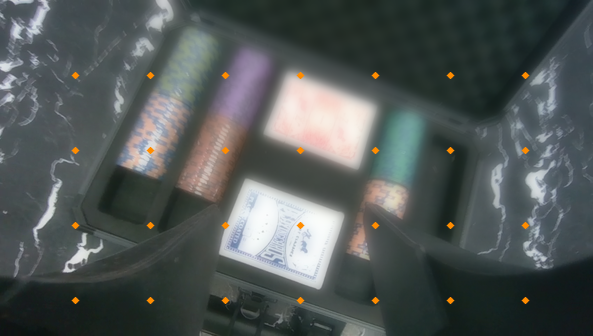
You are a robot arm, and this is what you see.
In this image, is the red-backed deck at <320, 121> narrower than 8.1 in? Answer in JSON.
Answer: {"value": true}
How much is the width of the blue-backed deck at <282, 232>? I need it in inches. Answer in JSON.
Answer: {"value_in": 3.6}
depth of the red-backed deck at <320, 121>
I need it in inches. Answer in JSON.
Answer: {"value_in": 10.8}
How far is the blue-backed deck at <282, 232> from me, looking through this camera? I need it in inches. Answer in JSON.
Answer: {"value_in": 9.9}
